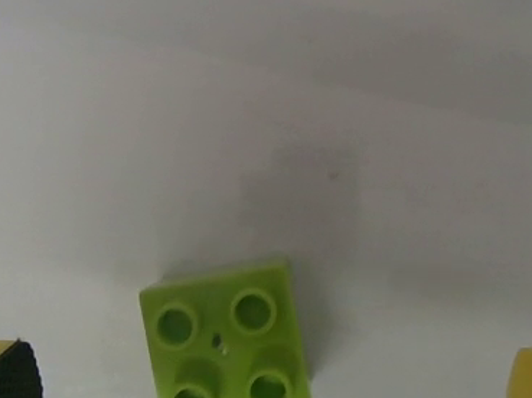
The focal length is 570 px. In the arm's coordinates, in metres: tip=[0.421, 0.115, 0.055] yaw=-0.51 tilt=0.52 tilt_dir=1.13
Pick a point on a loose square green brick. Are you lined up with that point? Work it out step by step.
Loose square green brick: at (227, 345)
Going straight down, the gripper lands at: (275, 338)
Offset right in the picture ≈ -0.009 m
Offset up in the picture ≈ -0.002 m
Picture right, in the arm's axes = (cos(yaw), sin(yaw)) = (cos(-0.51), sin(-0.51)) = (0.873, -0.488)
Picture up, in the arm's axes = (-sin(yaw), cos(yaw)) = (0.488, 0.873)
Move = offset right * picture right + offset up * picture up = -0.009 * (0.873, -0.488) + (-0.002) * (0.488, 0.873) = (-0.009, 0.003) m
Target = tip + move = (0.421, 0.115) + (-0.009, 0.003) = (0.412, 0.118) m
Length of the move = sqrt((-0.009)^2 + 0.003^2) = 0.009 m
Lined up (within 0.02 m)? 0.009 < 0.02, so yes
